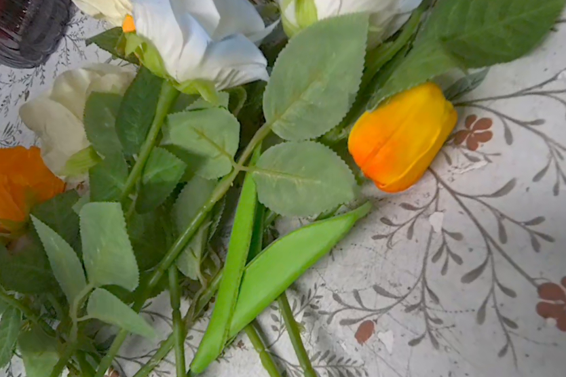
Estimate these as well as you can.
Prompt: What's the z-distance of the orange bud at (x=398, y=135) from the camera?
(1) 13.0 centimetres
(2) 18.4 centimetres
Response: (2) 18.4 centimetres

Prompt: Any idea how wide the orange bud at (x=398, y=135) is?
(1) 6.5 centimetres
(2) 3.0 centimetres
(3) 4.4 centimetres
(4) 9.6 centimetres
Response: (2) 3.0 centimetres

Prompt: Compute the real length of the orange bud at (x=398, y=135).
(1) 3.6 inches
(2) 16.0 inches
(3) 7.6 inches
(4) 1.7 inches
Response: (4) 1.7 inches

